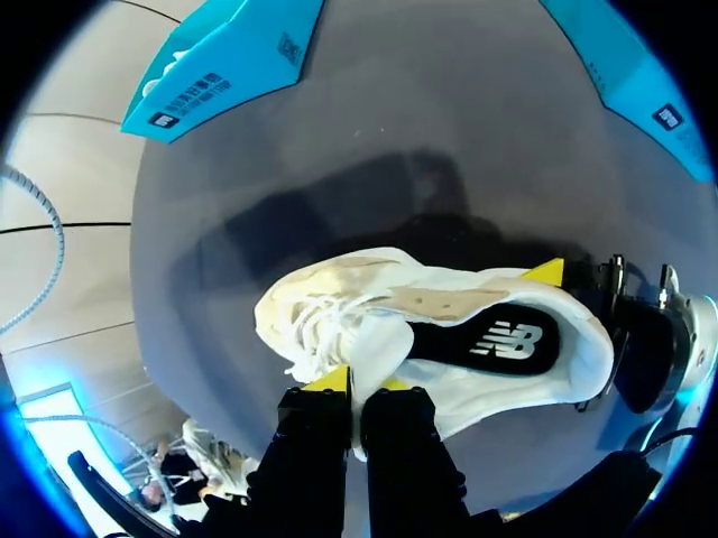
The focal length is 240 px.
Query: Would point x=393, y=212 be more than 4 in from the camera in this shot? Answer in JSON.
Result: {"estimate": true}
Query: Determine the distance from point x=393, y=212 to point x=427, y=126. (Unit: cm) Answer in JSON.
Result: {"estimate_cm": 9.7}
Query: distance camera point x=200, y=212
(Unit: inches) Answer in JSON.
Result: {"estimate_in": 11.9}
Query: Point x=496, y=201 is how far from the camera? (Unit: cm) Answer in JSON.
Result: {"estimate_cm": 18.0}
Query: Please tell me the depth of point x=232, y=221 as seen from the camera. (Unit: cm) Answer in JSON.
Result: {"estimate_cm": 27.7}
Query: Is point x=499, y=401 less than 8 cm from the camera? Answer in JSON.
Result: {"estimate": false}
